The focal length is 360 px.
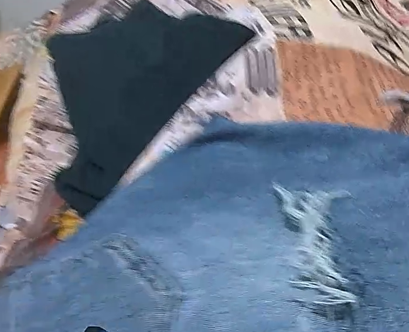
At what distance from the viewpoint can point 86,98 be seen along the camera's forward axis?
438 mm

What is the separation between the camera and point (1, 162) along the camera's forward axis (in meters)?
0.510

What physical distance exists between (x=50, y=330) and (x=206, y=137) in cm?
15.2

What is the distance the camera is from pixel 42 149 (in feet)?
1.338

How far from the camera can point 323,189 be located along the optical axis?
0.197 metres

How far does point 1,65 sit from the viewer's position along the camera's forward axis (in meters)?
0.731

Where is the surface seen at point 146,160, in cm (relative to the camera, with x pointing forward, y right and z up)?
(30.5, -5.0, 0.5)

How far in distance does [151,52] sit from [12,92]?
13.04 inches

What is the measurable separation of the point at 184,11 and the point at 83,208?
0.401 metres

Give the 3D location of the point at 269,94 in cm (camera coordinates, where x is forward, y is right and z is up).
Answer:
(30.5, 5.4, 6.3)

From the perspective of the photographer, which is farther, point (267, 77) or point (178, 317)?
point (267, 77)

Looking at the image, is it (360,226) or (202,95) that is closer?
(360,226)

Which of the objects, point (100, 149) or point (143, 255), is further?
point (100, 149)

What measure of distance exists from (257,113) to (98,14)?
45.1 cm

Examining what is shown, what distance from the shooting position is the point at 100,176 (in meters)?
0.347

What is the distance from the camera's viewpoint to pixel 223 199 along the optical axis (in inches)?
8.13

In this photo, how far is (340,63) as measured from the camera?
33.0cm
